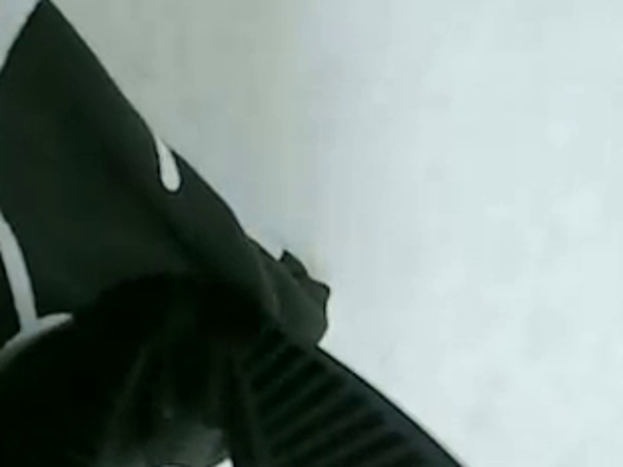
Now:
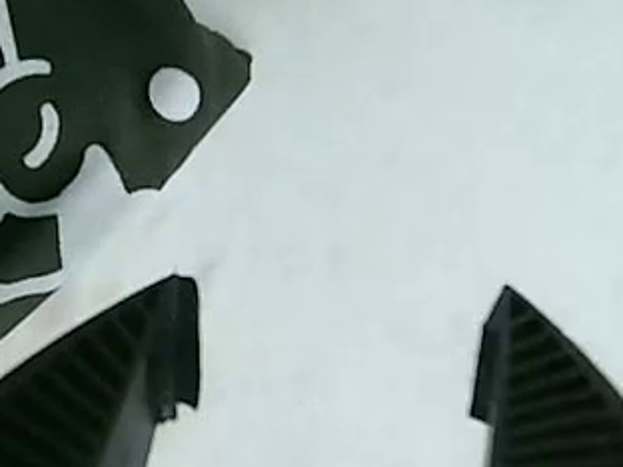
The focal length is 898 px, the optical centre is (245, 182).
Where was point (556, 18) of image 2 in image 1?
out of view
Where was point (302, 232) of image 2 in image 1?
out of view
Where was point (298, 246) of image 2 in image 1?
out of view
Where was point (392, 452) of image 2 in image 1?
out of view
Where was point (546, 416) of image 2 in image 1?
on the gripper
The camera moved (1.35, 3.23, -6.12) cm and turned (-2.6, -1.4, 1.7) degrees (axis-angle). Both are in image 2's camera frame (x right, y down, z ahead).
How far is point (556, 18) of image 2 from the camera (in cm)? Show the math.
In image 1: out of view, so can't triangulate
Estimated depth ≈ 20.4 cm
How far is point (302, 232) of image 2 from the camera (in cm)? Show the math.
In image 1: out of view, so can't triangulate
Estimated depth ≈ 19.7 cm
